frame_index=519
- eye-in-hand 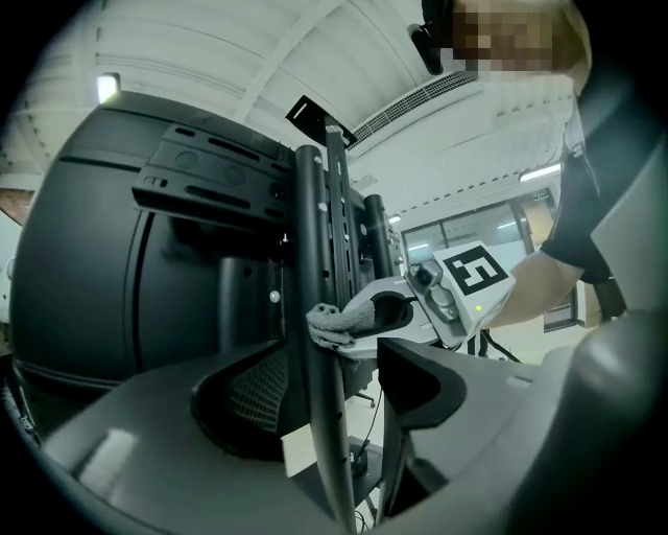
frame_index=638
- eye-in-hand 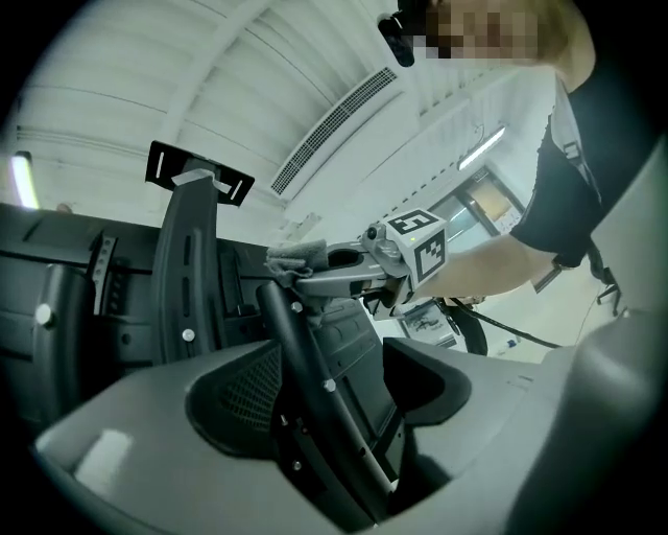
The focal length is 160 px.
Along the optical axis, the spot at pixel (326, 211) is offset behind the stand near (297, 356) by 166.1 cm.
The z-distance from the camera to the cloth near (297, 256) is 16.8 cm.
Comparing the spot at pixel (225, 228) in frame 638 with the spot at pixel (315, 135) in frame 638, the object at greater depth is the spot at pixel (225, 228) in frame 638.
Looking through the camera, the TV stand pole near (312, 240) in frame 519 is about 19.5 cm away.
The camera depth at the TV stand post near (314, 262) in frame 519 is 18.9 cm.
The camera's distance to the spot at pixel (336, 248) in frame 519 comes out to 29.0 cm.
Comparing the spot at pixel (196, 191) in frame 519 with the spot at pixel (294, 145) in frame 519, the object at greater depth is the spot at pixel (294, 145) in frame 519.
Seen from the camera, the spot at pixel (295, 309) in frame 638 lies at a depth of 17.1 cm.
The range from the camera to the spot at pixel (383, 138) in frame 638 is 119.0 cm.
